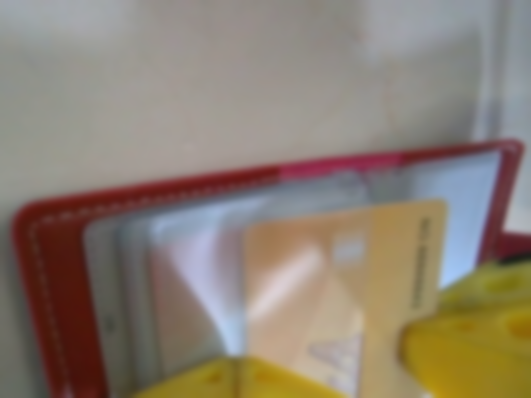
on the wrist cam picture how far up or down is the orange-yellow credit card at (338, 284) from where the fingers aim In the end effector frame, the vertical misalignment between the approach axis and the orange-yellow credit card at (338, 284) is 22 mm up.
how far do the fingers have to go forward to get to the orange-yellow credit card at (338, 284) The orange-yellow credit card at (338, 284) lies ahead of the gripper tips, along the gripper axis, by 8 mm.
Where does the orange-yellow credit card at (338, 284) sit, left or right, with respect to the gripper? The orange-yellow credit card at (338, 284) is positioned to the gripper's right.
